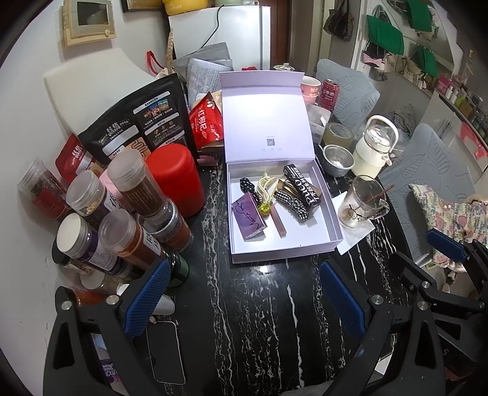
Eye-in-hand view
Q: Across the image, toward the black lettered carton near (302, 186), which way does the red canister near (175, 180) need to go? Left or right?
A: right
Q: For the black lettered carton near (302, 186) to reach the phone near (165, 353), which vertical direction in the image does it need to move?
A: down
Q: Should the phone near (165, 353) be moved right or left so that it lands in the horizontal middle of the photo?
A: right
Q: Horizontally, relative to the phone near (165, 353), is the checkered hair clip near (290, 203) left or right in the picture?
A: right
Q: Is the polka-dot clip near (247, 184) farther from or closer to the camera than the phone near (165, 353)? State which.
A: farther
